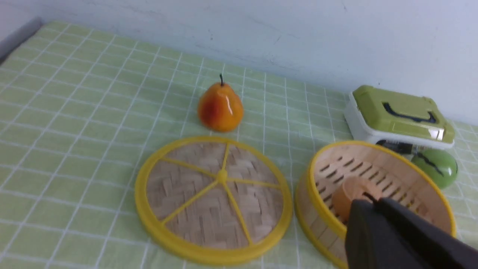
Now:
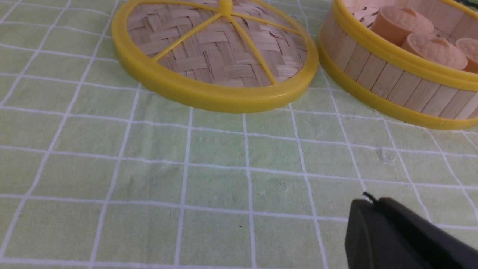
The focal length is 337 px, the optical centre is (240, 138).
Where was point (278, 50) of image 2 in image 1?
[258, 211]
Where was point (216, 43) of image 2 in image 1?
[210, 208]
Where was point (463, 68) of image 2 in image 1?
hidden
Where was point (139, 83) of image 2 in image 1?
[149, 238]
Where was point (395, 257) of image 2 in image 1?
on the gripper
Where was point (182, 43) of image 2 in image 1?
[185, 208]
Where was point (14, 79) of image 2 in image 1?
[60, 235]
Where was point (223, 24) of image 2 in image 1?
[218, 189]
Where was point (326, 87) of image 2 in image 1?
[294, 240]
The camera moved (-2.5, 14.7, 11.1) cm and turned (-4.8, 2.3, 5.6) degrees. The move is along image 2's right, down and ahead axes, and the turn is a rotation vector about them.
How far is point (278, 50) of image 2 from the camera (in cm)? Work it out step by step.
Same point in image 1: (258, 211)
Lens distortion: small
Without the rotation = (258, 211) rotated by (4.8, -2.3, -5.6) degrees = (250, 180)
Disparity in y = 180 - 50 = 130 px
Pixels from centre = 180 - 138 = 42 px
Depth = (focal length · move down - pixels from centre · move ahead) / disparity = (337 · 14.7 - 42 · 11.1) / 130 = (4953.9 - 466.2) / 130 = 4487.7 / 130 = 34.5 cm
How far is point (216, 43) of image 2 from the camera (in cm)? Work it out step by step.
Same point in image 1: (210, 208)
Lens distortion: small
Without the rotation = (210, 208) rotated by (4.8, -2.3, -5.6) degrees = (202, 182)
Disparity in y = 182 - 43 = 139 px
Pixels from centre = 182 - 138 = 44 px
Depth = (focal length · move down - pixels from centre · move ahead) / disparity = (337 · 14.7 - 44 · 11.1) / 139 = (4953.9 - 488.4) / 139 = 4465.5 / 139 = 32.1 cm
